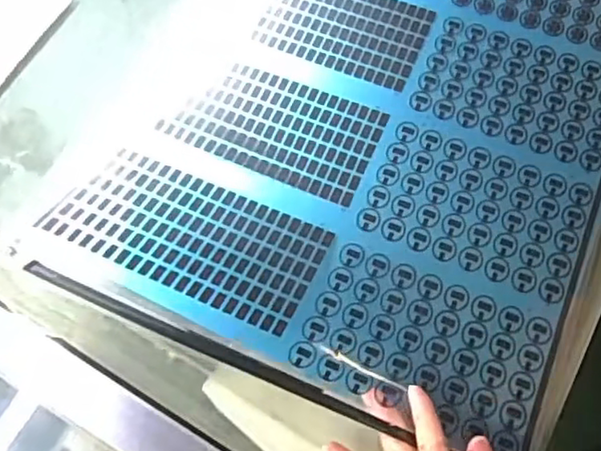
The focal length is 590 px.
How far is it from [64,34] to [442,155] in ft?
1.134

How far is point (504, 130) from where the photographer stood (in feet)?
1.394

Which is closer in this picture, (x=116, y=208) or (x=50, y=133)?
(x=116, y=208)

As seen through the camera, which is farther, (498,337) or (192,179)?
(192,179)

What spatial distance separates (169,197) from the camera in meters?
0.465

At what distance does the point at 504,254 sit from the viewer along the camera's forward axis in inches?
16.01

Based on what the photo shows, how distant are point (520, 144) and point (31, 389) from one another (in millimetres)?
372

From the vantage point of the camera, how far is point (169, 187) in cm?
46.9

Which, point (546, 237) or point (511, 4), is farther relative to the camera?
point (511, 4)

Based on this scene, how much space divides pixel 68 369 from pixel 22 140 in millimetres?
187

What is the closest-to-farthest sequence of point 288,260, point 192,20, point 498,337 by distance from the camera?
point 498,337 → point 288,260 → point 192,20

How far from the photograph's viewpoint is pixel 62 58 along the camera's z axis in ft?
1.795

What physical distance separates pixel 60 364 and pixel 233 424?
0.126 m

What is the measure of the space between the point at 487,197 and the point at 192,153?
8.87 inches

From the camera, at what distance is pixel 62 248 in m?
0.441

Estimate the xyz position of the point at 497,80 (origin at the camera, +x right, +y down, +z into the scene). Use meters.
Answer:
(0.153, -0.112, 0.436)

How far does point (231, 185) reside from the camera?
0.466m

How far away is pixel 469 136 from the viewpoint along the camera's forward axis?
0.431 metres

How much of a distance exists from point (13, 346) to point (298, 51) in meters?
0.284

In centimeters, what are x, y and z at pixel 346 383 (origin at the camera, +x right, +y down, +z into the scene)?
(3.3, 9.6, 39.9)

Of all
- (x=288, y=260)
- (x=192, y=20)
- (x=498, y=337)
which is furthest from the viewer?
(x=192, y=20)

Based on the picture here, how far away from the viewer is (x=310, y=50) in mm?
484

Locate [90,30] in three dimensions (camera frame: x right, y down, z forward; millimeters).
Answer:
(-175, -171, 547)
